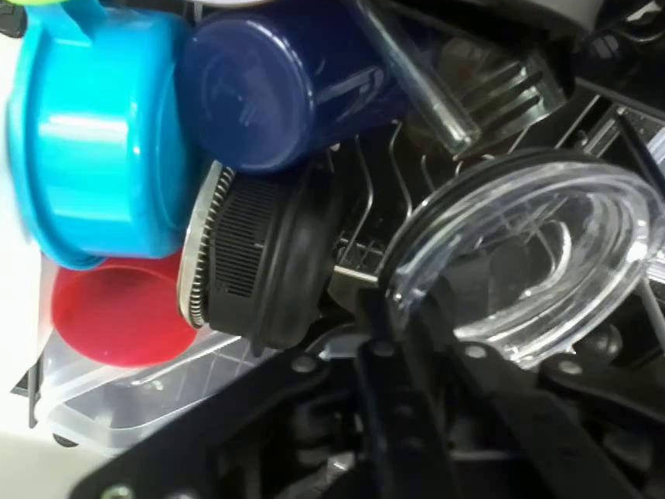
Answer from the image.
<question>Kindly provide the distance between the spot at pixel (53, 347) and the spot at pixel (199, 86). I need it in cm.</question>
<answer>~21 centimetres</answer>
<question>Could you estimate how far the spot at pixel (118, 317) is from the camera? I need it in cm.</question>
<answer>~31 centimetres</answer>
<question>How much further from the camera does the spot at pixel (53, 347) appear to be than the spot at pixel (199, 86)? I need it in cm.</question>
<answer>~13 centimetres</answer>
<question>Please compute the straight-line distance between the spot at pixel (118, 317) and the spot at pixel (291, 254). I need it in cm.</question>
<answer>~13 centimetres</answer>
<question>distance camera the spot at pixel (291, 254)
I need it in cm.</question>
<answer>~24 centimetres</answer>
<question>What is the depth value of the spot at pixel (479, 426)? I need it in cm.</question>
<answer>~11 centimetres</answer>
